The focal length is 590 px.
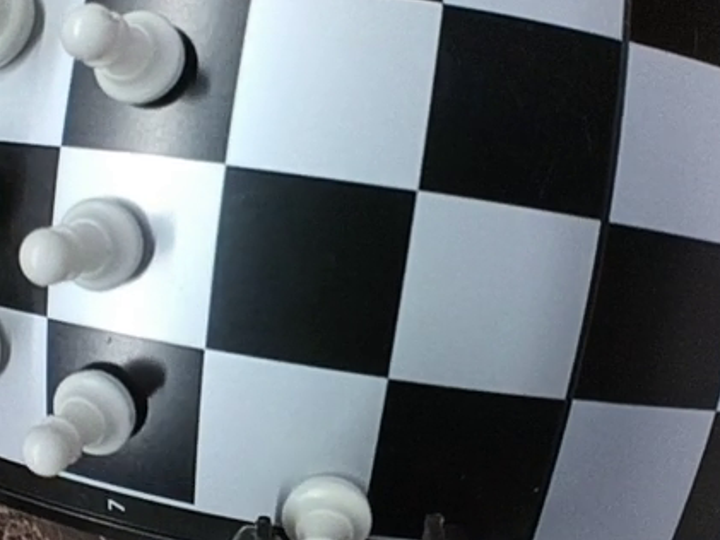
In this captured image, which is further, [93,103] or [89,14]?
[93,103]

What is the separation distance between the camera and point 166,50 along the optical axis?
85mm

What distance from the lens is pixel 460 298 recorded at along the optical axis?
0.095 metres

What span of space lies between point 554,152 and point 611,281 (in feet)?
0.078

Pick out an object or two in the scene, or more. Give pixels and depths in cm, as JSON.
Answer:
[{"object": "white pawn", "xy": [324, 513], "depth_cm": 9.2}, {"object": "board", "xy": [500, 64], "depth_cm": 9.0}]

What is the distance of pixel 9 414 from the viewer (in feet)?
0.329

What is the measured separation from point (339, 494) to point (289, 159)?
57 mm

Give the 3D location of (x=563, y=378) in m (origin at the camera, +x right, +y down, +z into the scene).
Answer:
(0.035, 0.019, 0.096)

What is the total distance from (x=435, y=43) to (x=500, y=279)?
0.040 m

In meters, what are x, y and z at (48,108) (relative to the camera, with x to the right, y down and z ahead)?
(-0.056, -0.029, 0.092)

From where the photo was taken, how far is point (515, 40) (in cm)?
8.9

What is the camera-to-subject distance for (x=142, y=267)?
96 mm

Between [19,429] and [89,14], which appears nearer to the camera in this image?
[89,14]

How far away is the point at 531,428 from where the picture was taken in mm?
98

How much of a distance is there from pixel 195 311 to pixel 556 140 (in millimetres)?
67

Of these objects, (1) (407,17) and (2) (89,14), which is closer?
(2) (89,14)

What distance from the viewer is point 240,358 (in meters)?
0.097

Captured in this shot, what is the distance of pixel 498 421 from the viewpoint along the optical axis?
9.8 centimetres
